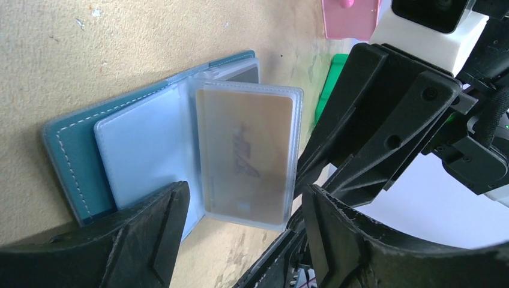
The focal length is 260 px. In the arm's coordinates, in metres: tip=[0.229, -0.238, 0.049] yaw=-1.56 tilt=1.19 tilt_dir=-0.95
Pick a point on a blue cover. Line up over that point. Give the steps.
Blue cover: at (68, 131)
Spot straight below the gripper: (202, 178)
Gap right in the image ≈ -0.070 m
Gap up in the image ≈ 0.044 m
Image right, in the arm's axes = (cos(yaw), sin(yaw)) = (cos(-1.56), sin(-1.56)) = (0.011, -1.000)
Image up, in the arm's axes = (-sin(yaw), cos(yaw)) = (1.000, 0.011)
Move = gap right * image right + gap up * image up = -0.070 * (0.011, -1.000) + 0.044 * (1.000, 0.011) = (0.043, 0.070) m
Target = tip + move = (0.229, -0.238) + (0.043, 0.070) = (0.272, -0.168) m
Length of the move = sqrt(0.043^2 + 0.070^2) = 0.082 m
Lined up already (within 0.02 m)? 0.082 >= 0.02, so no
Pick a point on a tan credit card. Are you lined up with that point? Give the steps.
Tan credit card: at (244, 119)
Spot straight below the gripper: (202, 178)
Gap right in the image ≈ 0.003 m
Gap up in the image ≈ 0.038 m
Image right, in the arm's axes = (cos(yaw), sin(yaw)) = (cos(-1.56), sin(-1.56)) = (0.011, -1.000)
Image up, in the arm's axes = (-sin(yaw), cos(yaw)) = (1.000, 0.011)
Move = gap right * image right + gap up * image up = 0.003 * (0.011, -1.000) + 0.038 * (1.000, 0.011) = (0.038, -0.003) m
Target = tip + move = (0.229, -0.238) + (0.038, -0.003) = (0.267, -0.241) m
Length of the move = sqrt(0.038^2 + (-0.003)^2) = 0.038 m
Lined up (within 0.02 m)? 0.038 >= 0.02, so no
